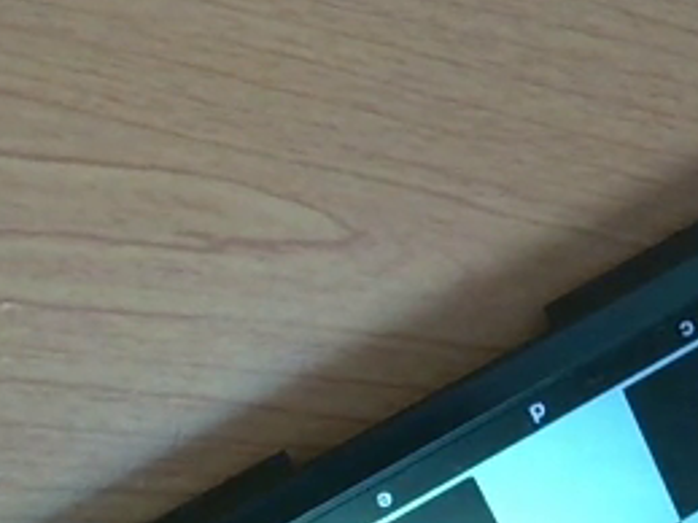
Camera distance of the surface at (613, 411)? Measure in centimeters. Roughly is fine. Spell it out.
Nineteen centimetres

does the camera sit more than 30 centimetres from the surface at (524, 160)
No

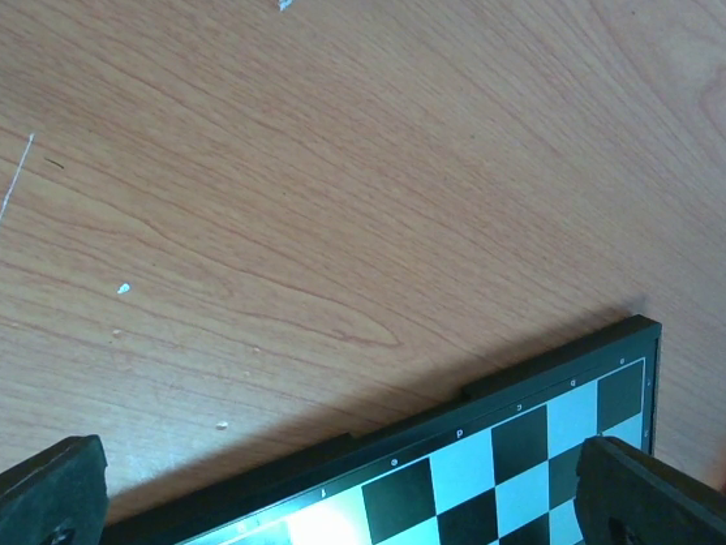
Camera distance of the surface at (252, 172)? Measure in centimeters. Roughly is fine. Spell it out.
Seventeen centimetres

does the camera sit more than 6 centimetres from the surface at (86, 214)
Yes

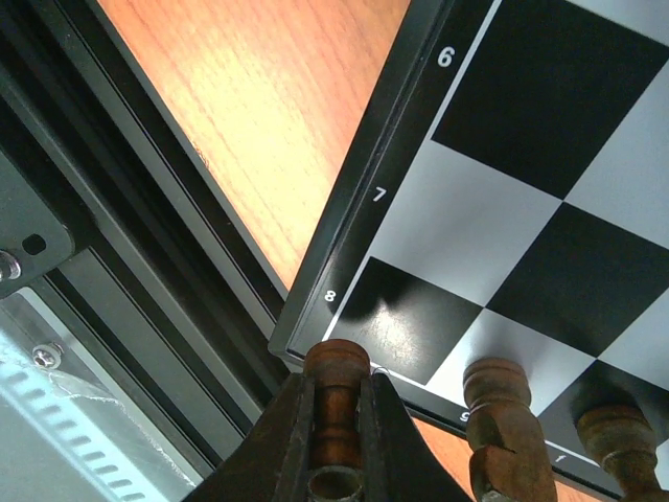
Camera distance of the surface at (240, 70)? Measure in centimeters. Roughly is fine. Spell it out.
Ten centimetres

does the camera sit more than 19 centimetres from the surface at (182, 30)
No

